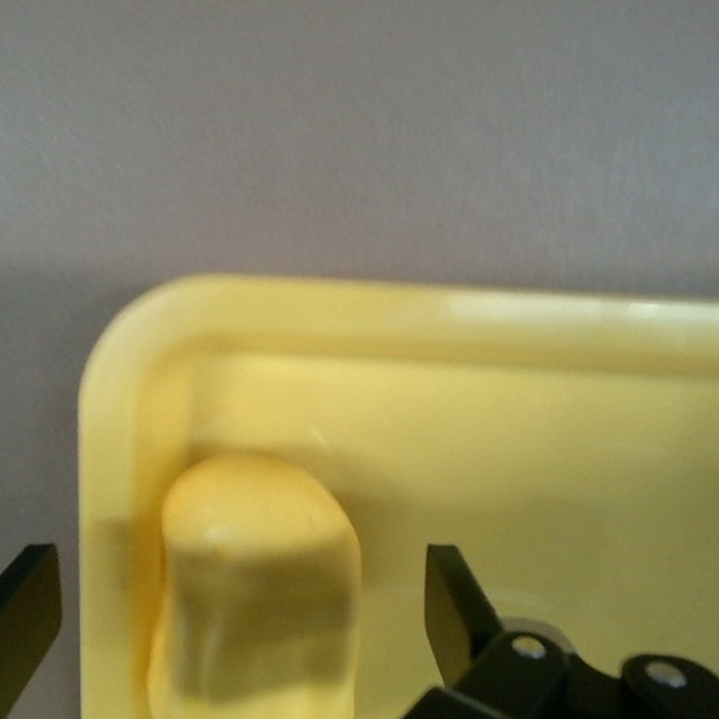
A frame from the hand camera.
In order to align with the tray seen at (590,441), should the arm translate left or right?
I'm going with right.

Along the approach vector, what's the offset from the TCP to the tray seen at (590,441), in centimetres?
2 cm more.

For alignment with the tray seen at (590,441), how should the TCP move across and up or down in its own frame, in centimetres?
It's 10 cm to the right and 3 cm up.

